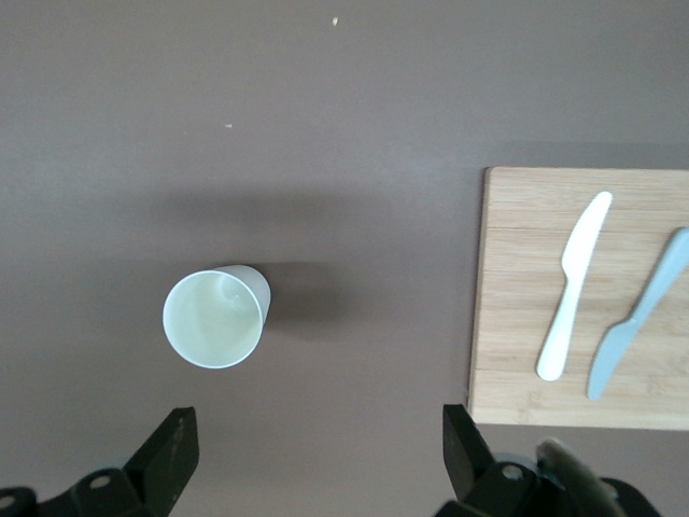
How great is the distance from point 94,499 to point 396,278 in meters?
0.31

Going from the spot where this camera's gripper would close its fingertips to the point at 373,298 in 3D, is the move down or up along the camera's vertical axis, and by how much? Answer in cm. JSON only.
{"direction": "up", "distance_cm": 2.4}

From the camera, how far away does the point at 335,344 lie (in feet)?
1.29

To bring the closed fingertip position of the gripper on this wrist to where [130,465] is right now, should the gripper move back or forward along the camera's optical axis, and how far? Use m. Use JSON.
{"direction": "back", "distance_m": 0.049}

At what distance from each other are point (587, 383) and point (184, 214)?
0.40m

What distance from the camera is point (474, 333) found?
15.17 inches

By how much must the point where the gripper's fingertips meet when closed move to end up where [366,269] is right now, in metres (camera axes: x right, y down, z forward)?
(0.029, -0.051, 0.218)

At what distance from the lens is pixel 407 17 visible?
1.134ft

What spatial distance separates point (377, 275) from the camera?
38.2 centimetres

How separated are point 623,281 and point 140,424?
1.560 ft

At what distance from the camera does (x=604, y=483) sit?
0.10m

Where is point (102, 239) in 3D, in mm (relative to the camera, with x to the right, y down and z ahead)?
(-227, -19, 384)

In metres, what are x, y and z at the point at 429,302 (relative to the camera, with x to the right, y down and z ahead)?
(0.076, 0.039, 0.385)

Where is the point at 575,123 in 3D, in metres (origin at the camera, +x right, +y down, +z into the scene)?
(0.197, -0.118, 0.356)

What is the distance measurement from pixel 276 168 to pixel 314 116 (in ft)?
0.18

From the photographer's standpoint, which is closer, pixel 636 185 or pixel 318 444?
pixel 636 185

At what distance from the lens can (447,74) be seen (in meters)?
0.35

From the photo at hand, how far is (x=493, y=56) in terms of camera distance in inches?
13.73

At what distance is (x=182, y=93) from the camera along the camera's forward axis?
0.36m

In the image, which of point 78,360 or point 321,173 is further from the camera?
point 78,360

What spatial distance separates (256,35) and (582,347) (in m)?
0.40

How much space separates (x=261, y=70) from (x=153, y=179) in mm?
136

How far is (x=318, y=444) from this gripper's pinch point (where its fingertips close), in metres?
0.28

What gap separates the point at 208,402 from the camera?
0.41 metres

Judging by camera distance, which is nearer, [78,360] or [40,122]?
[40,122]
